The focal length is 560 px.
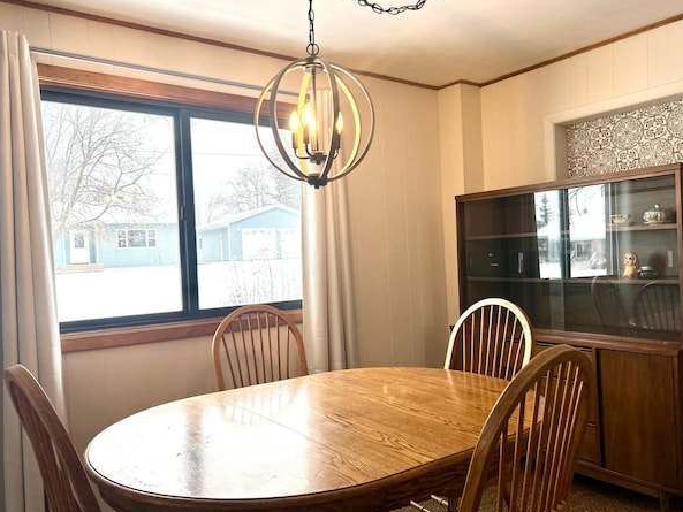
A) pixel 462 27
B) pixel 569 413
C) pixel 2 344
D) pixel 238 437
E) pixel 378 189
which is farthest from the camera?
pixel 378 189

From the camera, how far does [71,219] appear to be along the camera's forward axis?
8.61ft

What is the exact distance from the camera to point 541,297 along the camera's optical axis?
10.5 ft

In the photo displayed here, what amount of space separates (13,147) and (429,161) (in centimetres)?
248

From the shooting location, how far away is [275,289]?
10.7 ft

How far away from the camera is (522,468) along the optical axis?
10.5 ft

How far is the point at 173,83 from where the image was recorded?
2840 millimetres

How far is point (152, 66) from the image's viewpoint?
2774 millimetres

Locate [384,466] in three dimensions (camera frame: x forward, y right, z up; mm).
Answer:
(1302, 99, -490)

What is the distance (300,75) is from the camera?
130 inches

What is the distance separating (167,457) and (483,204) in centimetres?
258

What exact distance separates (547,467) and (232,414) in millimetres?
963

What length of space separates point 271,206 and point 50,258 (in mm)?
1250

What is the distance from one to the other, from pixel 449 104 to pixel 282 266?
63.8 inches

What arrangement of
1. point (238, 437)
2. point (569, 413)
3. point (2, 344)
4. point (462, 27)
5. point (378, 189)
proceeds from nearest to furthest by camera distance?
point (569, 413), point (238, 437), point (2, 344), point (462, 27), point (378, 189)

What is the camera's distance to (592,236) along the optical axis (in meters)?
2.94

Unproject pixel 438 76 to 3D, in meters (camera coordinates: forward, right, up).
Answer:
(3.64, 0.63, 1.17)

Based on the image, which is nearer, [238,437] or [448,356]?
[238,437]

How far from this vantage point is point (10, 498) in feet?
7.29

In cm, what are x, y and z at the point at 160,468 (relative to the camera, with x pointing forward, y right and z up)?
(134, -43, -51)

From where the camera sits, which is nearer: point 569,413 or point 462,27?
point 569,413

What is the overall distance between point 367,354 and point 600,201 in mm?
1614

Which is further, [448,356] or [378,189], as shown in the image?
[378,189]
